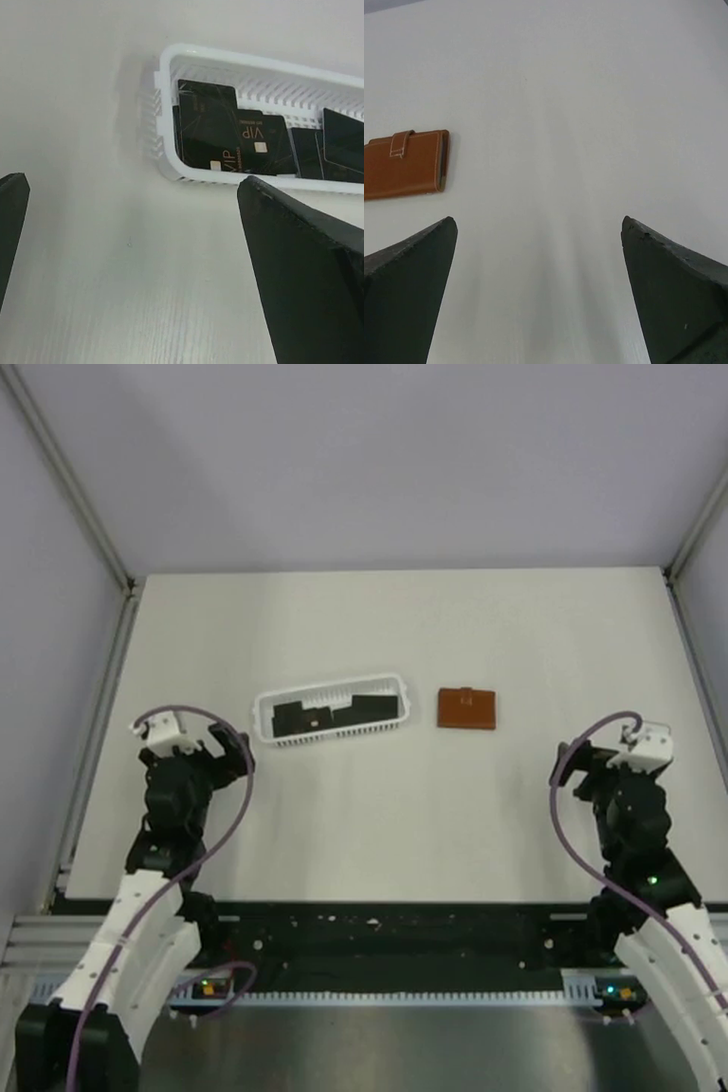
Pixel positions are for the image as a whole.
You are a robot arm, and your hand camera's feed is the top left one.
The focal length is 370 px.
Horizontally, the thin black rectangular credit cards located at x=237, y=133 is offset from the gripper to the right.
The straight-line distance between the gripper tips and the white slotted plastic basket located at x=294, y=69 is 22.2cm.
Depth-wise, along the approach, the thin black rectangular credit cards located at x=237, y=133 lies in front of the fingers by 11.7cm.
